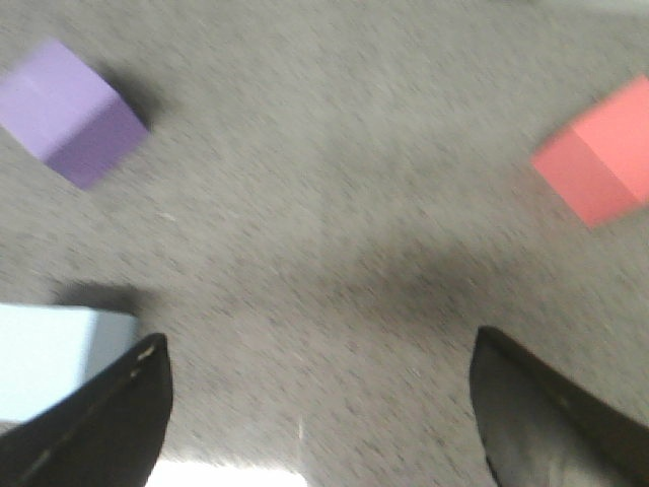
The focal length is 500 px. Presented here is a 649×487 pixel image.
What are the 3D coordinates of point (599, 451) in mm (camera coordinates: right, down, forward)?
(38, 30, 69)

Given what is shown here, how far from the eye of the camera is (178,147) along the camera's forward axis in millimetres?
355

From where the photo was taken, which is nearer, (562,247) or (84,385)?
(84,385)

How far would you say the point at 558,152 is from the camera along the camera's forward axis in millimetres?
325

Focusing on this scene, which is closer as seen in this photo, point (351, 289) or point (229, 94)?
point (351, 289)

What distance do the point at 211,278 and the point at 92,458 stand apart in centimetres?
25.9

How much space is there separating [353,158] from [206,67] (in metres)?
0.129

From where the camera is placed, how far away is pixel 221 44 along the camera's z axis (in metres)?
0.375

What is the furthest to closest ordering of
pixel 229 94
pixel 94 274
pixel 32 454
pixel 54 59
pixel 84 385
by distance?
pixel 229 94 > pixel 94 274 > pixel 54 59 > pixel 84 385 > pixel 32 454

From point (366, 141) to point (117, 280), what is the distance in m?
0.196

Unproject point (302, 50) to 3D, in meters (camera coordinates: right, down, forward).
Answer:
(-0.014, -0.136, 0.375)

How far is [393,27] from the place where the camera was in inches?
15.01

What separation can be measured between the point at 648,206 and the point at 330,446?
271 mm

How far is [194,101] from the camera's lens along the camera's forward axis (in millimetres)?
364

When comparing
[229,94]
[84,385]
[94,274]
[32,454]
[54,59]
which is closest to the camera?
[32,454]

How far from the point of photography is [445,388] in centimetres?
31.9

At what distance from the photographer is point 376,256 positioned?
0.339 meters

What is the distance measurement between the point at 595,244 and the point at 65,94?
0.353 metres

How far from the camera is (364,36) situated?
37.9 centimetres

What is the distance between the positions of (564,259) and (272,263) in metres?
0.198

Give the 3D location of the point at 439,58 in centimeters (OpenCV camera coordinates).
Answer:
(8.8, -13.0, 37.5)

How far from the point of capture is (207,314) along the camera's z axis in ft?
1.078

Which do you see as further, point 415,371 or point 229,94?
point 229,94
